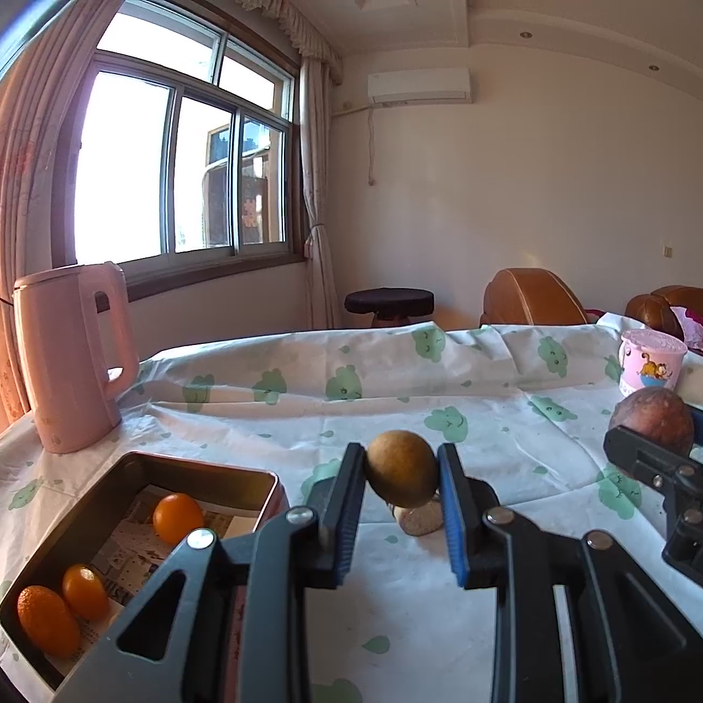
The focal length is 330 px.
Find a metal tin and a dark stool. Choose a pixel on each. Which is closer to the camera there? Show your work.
Metal tin: at (139, 476), depth ≈ 20.0 cm
Dark stool: at (389, 303), depth ≈ 201.8 cm
Comparison: 20.0 < 201.8
Closer: metal tin
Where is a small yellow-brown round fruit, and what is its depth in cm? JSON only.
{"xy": [402, 467], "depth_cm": 10.4}
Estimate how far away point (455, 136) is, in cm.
202.2
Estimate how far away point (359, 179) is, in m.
2.26
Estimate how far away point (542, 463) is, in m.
0.27
